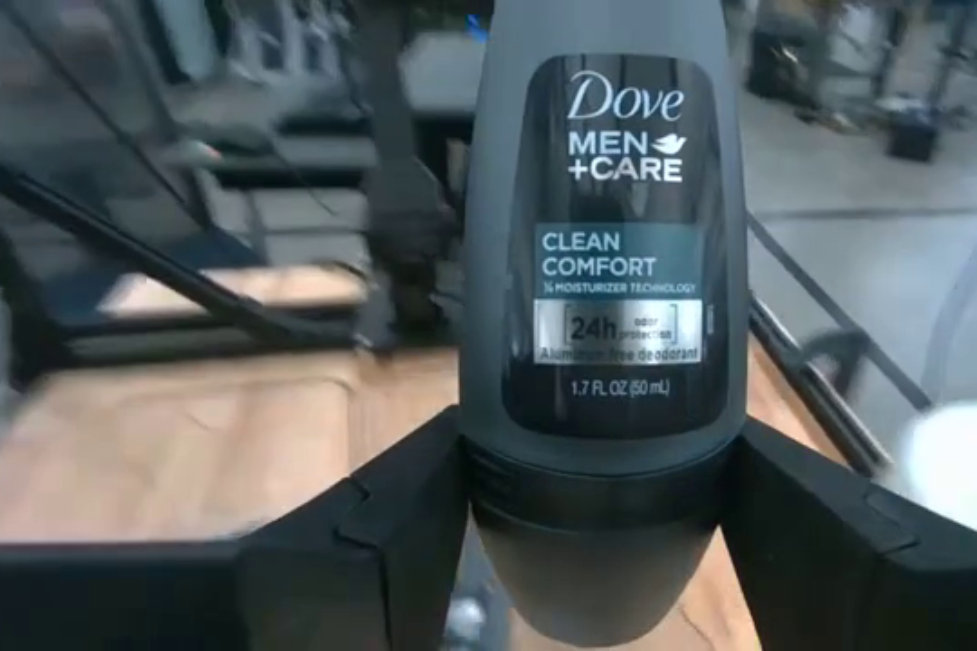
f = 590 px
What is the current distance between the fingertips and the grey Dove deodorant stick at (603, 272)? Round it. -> 4 cm
